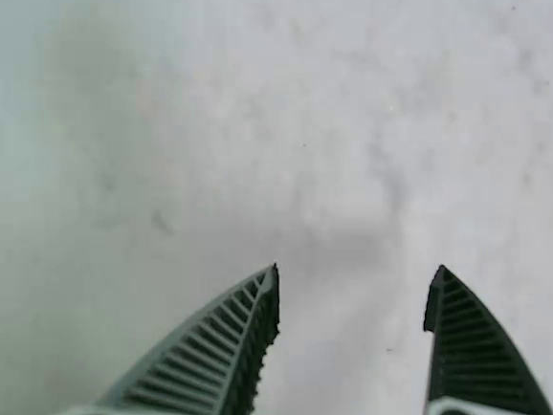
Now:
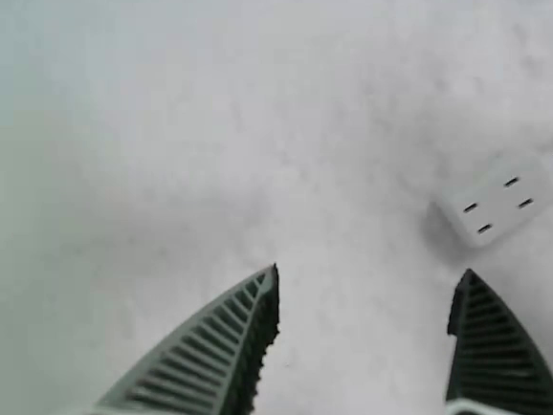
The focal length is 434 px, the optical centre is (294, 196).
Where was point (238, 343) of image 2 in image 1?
on the gripper
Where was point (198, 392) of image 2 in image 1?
on the gripper
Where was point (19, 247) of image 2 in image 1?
[35, 44]
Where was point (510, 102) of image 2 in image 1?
out of view
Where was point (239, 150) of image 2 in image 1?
out of view
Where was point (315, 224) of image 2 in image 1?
[521, 147]
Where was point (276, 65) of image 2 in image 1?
out of view
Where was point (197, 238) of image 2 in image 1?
[317, 112]
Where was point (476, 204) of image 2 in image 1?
out of view
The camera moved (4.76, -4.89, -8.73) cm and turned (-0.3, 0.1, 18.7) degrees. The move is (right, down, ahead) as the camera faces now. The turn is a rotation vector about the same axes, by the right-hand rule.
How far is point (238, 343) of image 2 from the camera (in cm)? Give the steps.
Same point in image 1: it moves with the camera, so can't triangulate
Estimated depth ~ 9.8 cm
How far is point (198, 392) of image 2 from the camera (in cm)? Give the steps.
Same point in image 1: it moves with the camera, so can't triangulate
Estimated depth ~ 8.4 cm
